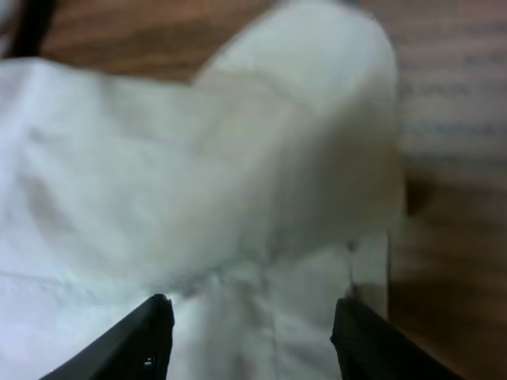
With a tolerance of 0.04m, is the gripper pointed at the cloth seen at <118, 189>? no
How deep is the cloth seen at <118, 189> relative to the fingertips, in the gripper's pointing direction? (Unit: meters) 0.050m
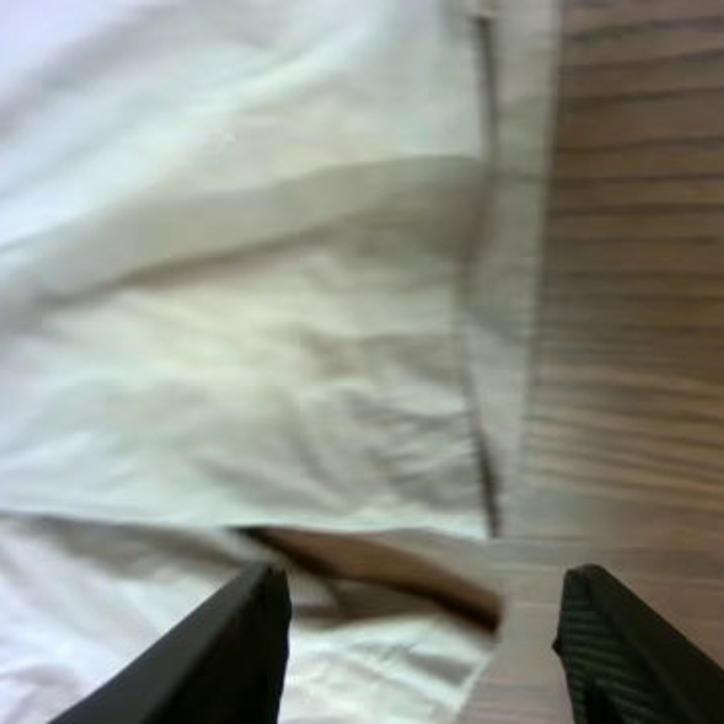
How deep is the wrinkled cream cloth seen at <161, 252> relative to the fingertips, in the gripper's pointing direction? (Unit: meters) 0.144m
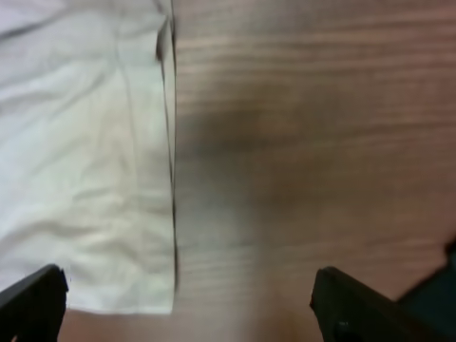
How deep is the wrinkled cream cloth seen at <30, 176> relative to the fingertips, in the gripper's pointing direction? (Unit: meters) 0.166m
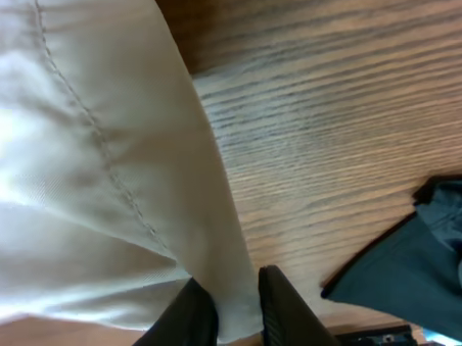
How deep is the black garment seen at <458, 273> relative to the fingertips, in the gripper's pointing direction? (Unit: meters) 0.101m
